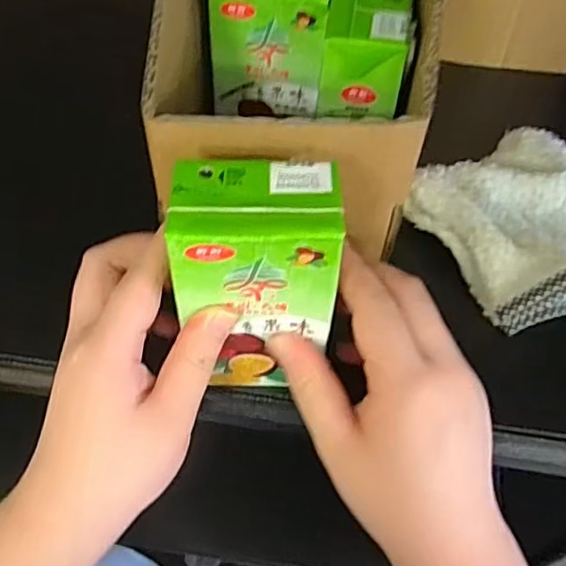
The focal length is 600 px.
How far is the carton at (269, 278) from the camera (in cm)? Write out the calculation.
Edges: (250, 158), (252, 388)
Physical size ≈ 9.8 cm
Size in the image = √((252 - 250)² + (388 - 158)²) = 230 px
Depth = focal length · physical size / size in the image = 600 · 9.8 / 230 = 25.6 cm
